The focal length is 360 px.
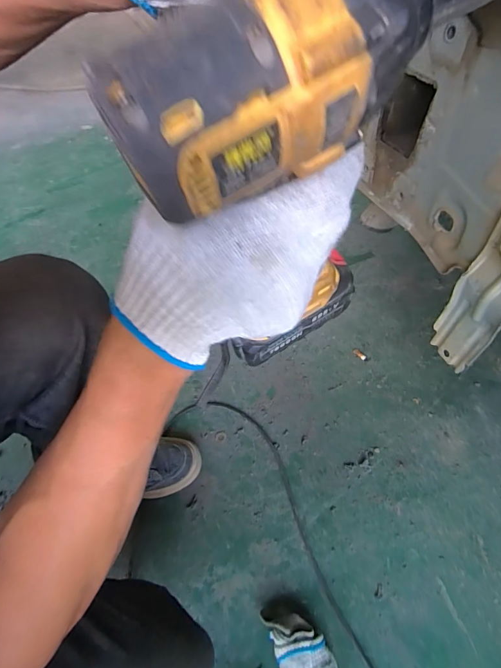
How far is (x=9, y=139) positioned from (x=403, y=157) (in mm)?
1708

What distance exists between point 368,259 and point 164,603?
898 mm

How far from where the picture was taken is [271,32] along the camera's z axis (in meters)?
0.111

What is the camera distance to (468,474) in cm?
62.3

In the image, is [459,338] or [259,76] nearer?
[259,76]

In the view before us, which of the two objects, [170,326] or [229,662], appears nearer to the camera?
[170,326]

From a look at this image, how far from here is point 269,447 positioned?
68.9 centimetres

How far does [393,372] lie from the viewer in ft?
2.510

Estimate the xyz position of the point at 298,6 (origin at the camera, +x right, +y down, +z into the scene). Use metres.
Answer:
(0.014, -0.096, 0.110)

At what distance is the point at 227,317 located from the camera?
18.9 cm

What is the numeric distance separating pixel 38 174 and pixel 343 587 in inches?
61.40

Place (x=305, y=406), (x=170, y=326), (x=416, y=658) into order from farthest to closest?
(x=305, y=406), (x=416, y=658), (x=170, y=326)

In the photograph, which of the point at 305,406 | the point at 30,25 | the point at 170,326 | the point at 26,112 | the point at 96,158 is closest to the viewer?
the point at 170,326

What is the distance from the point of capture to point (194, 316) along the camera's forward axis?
0.605ft

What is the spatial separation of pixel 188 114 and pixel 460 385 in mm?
793

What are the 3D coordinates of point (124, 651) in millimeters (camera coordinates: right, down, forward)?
(-119, 301, 334)

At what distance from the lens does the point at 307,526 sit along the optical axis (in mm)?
598

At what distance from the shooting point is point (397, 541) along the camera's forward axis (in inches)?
22.37

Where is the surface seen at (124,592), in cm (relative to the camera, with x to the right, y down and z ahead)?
(-14.0, 28.8, 39.4)

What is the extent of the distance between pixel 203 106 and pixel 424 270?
0.959 m

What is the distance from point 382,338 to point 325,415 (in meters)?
0.243

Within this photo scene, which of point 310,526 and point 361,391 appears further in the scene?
point 361,391

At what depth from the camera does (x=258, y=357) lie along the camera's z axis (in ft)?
0.978
